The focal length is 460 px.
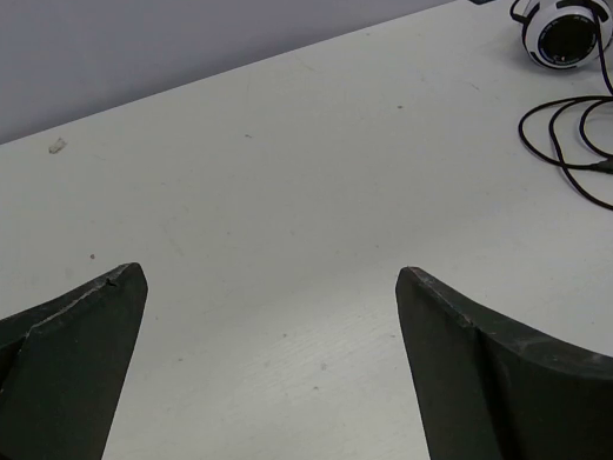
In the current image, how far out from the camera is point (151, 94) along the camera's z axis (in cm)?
69.2

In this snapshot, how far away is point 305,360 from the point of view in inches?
15.59

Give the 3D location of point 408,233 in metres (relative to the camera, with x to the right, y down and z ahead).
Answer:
(0.104, 0.004, 0.478)

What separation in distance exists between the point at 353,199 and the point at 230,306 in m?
0.18

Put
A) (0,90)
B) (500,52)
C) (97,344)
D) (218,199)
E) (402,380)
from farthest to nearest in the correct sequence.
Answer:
1. (500,52)
2. (0,90)
3. (218,199)
4. (402,380)
5. (97,344)

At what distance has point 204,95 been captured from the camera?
2.195 feet

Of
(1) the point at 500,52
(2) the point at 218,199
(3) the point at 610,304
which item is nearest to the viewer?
(3) the point at 610,304

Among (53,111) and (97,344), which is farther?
(53,111)

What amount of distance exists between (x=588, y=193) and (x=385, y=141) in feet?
0.74

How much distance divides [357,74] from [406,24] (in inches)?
6.82

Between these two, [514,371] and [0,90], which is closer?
[514,371]

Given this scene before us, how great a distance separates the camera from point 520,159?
0.54 metres

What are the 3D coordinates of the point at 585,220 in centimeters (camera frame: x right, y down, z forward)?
(28.0, -1.0, 47.4)

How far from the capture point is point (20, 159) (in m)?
0.60

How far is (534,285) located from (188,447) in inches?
13.01

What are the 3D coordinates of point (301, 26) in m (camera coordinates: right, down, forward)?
(-0.008, -0.323, 0.726)

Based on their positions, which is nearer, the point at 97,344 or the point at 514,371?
the point at 514,371

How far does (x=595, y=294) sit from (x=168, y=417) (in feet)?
1.26

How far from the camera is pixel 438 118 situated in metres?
0.60

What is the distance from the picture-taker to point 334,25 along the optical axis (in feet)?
2.46

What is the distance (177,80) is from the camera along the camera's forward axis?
695 mm

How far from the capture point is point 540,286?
1.407 ft
